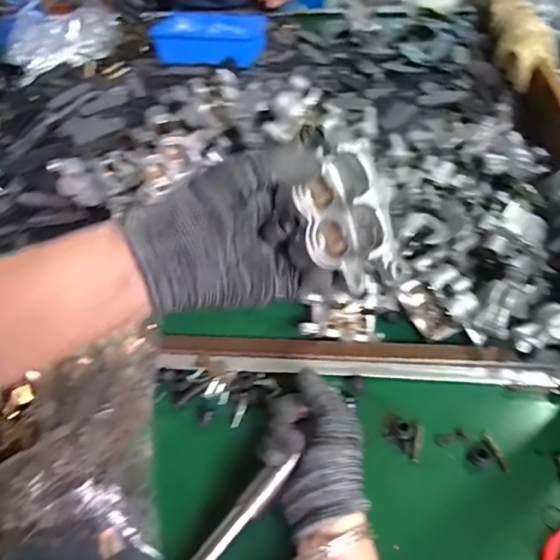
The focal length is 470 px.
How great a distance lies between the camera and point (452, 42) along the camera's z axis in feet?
2.65

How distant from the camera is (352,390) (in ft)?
1.52

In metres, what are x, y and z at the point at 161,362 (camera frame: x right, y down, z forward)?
(-0.123, 0.086, 0.487)

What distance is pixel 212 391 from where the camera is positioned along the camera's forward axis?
47.0 cm

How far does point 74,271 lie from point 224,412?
9.90 inches

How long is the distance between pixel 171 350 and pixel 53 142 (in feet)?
1.36

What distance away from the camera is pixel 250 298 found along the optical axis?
0.30 metres

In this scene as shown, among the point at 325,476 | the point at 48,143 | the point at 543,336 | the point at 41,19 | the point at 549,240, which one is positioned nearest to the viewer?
the point at 325,476

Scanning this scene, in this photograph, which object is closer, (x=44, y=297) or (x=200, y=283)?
(x=44, y=297)

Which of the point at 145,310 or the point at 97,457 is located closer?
the point at 145,310

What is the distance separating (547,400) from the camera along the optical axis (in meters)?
0.45

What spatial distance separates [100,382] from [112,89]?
52.8cm

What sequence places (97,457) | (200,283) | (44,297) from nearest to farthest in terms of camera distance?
(44,297) → (200,283) → (97,457)

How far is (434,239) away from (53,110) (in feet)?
1.99

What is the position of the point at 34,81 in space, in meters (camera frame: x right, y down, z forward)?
(-0.456, -0.367, 0.869)

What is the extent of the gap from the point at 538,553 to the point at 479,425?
0.352 feet

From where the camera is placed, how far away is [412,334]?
50.8 centimetres

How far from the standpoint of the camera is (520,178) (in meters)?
0.60

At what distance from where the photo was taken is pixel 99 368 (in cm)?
43.1

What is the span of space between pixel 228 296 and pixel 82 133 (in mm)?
533

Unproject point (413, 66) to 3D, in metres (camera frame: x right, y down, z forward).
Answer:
(0.224, -0.358, 0.785)

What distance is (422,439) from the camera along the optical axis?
16.81 inches
